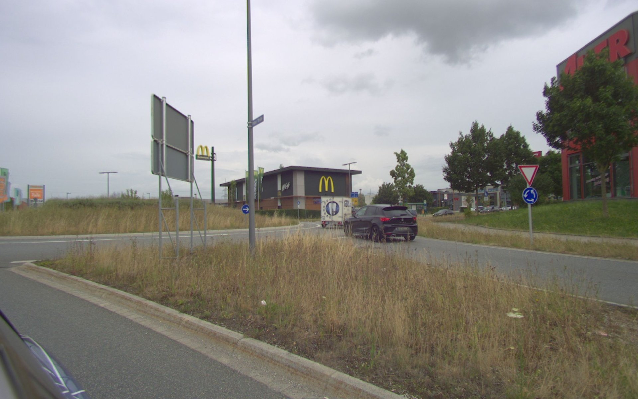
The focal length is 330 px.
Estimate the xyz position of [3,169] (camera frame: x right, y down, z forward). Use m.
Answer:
(-51.66, -4.68, 55.22)

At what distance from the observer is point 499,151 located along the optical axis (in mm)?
28371

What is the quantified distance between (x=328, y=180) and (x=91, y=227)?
5147cm

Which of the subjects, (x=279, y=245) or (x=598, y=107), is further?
(x=598, y=107)

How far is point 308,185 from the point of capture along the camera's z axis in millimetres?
62910

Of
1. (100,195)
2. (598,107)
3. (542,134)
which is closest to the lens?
(598,107)

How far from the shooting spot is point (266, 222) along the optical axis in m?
22.1

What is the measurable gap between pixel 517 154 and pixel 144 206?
35.9 m

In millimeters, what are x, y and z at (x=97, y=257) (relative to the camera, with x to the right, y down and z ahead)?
(-4686, 1244, 7186)

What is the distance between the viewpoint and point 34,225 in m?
17.0

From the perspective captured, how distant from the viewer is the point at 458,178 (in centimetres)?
2905

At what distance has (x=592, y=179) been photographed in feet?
86.8

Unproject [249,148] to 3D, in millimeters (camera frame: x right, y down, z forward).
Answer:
(-1536, -1160, 7856)

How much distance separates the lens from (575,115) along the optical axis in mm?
15853

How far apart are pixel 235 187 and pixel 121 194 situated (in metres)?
24.4

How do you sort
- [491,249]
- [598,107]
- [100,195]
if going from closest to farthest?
[491,249] < [598,107] < [100,195]

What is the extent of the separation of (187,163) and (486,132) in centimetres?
2917

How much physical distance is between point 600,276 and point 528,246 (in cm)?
499

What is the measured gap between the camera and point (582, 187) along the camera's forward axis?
1050 inches

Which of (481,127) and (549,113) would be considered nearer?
(549,113)

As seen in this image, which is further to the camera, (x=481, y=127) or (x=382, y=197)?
(x=382, y=197)

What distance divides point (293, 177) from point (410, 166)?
3693 centimetres

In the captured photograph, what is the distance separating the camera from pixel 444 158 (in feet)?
102
